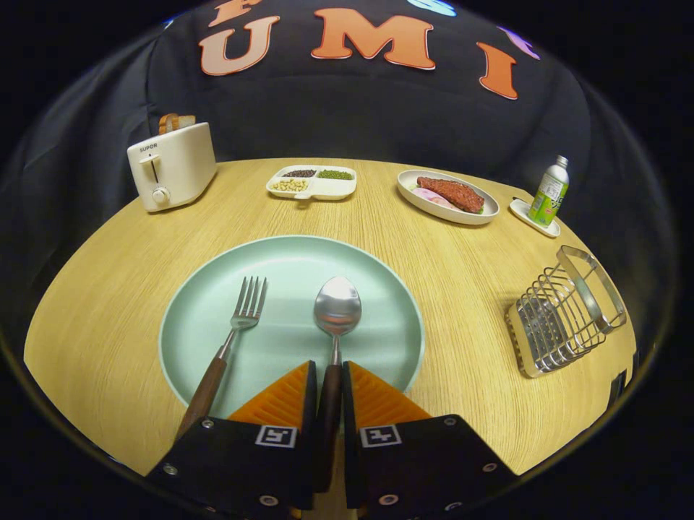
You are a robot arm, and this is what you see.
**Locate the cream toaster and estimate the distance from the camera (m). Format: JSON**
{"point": [172, 170], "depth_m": 0.28}

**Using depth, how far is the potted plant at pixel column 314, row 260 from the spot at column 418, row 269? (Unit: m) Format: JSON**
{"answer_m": null}

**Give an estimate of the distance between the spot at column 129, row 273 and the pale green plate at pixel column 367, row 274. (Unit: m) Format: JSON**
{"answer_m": 0.30}

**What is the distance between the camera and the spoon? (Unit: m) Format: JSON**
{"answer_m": 0.18}

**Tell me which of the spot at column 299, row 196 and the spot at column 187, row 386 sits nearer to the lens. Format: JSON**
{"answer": "spot at column 187, row 386"}

